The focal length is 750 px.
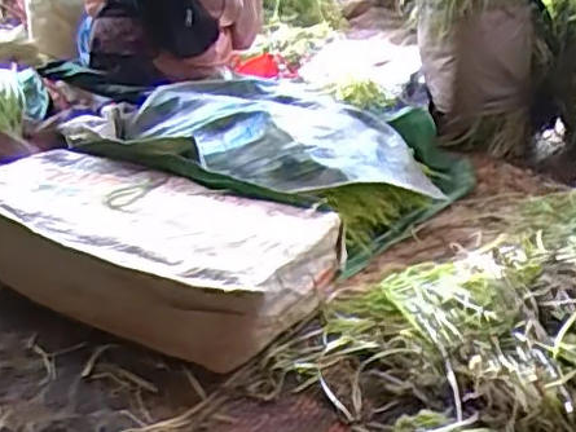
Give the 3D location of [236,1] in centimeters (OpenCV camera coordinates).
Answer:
(-13.7, -56.8, 199.5)

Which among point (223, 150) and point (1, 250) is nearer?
point (1, 250)

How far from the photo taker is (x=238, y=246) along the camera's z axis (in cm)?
125.7

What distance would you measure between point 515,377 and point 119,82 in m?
1.39

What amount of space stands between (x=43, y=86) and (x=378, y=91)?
92.9 cm

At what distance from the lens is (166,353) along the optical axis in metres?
1.20

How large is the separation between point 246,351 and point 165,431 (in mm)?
179

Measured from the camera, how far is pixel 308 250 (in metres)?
1.27

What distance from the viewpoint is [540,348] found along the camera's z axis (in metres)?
1.10

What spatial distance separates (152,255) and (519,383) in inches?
23.05

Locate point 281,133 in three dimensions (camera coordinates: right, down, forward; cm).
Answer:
(-1.4, -17.5, 160.8)

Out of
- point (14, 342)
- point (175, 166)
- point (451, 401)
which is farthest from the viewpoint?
point (175, 166)

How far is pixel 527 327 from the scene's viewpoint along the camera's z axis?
112.8cm

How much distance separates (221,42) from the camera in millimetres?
2050

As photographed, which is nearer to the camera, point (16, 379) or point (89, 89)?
point (16, 379)

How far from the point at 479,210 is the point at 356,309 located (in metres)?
0.62

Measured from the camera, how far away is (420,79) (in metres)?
2.28

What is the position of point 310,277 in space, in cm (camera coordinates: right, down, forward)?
(3.7, 10.3, 126.1)

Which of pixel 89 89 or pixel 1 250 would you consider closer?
pixel 1 250

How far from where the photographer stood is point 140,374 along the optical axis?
1162mm

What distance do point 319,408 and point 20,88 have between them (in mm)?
1381

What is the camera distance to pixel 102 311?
1262 mm

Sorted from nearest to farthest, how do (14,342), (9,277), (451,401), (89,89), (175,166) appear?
(451,401) → (14,342) → (9,277) → (175,166) → (89,89)
